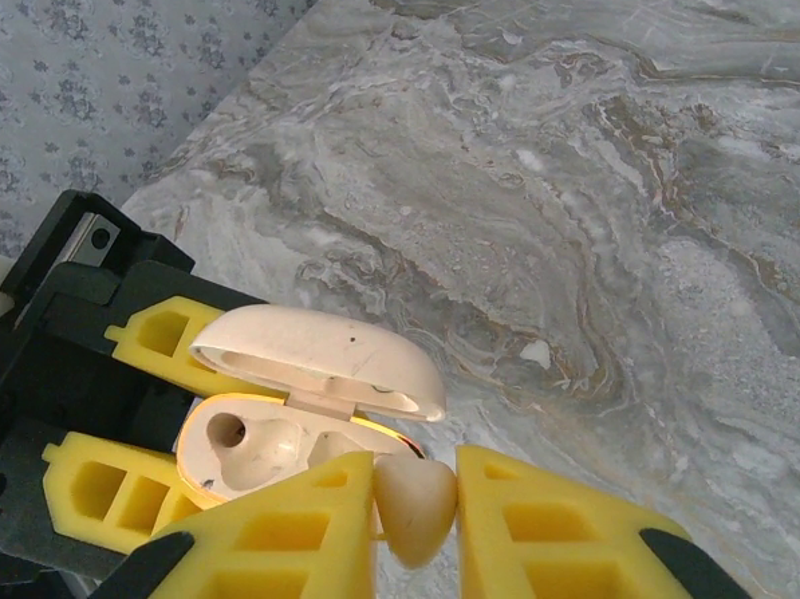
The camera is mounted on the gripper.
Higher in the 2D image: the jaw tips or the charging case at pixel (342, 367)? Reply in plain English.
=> The charging case at pixel (342, 367) is higher in the 2D image.
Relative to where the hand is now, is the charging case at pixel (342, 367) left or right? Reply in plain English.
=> The side of the gripper that the charging case at pixel (342, 367) is on is the left.
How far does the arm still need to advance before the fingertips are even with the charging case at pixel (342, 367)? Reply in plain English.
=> The fingertips would come level with the charging case at pixel (342, 367) after a forward move of 11 millimetres.
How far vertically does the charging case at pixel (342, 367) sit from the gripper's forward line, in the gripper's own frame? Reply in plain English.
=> To line the gripper up with the charging case at pixel (342, 367) in its own frame, it must move 16 millimetres up.
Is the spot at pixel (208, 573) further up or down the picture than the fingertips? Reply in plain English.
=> The spot at pixel (208, 573) is further down in the picture.
